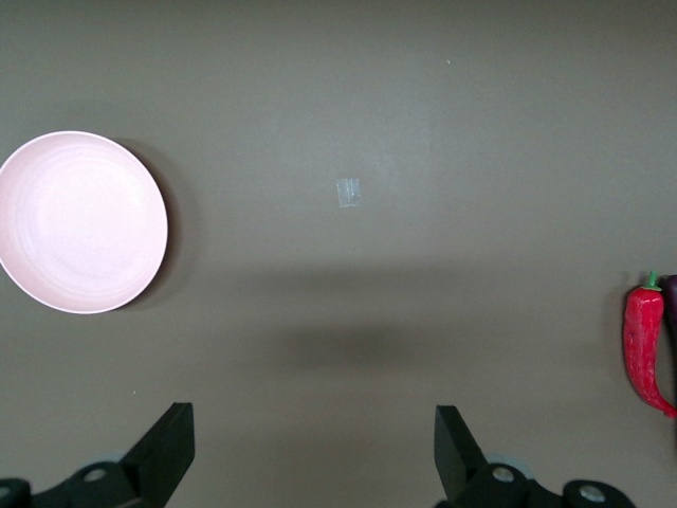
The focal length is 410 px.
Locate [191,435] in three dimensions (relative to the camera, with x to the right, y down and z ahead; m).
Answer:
(-0.055, 0.065, 0.150)

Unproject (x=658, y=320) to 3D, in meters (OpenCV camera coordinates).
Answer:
(0.338, 0.066, 0.434)

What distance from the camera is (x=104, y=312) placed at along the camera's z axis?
0.483m

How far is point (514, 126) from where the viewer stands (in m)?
0.438

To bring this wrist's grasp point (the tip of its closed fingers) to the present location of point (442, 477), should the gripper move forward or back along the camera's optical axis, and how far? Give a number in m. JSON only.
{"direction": "back", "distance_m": 0.026}

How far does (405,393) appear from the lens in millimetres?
479

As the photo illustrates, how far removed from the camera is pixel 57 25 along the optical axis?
444 mm

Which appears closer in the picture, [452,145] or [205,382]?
[452,145]

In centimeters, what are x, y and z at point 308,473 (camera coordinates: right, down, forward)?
(-4.1, 26.2, 49.7)

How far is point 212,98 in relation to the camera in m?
0.447

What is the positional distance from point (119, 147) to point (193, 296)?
0.590 ft

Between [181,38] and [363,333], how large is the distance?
0.382m

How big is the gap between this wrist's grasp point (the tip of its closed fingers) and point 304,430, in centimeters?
35.8

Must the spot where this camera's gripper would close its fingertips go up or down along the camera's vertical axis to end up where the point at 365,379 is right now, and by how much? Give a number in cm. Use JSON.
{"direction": "down", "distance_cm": 7.9}

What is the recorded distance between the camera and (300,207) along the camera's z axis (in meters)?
0.458

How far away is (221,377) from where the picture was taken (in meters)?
0.486

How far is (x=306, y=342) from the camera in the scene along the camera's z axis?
477 millimetres

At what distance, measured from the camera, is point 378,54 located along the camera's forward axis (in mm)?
435

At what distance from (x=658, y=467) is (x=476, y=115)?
1.509 feet

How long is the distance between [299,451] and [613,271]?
417 mm

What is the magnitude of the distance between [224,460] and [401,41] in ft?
1.723

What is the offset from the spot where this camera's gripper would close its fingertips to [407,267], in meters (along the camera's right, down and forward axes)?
(0.084, -0.053, 0.297)

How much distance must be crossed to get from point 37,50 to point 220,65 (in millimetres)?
204
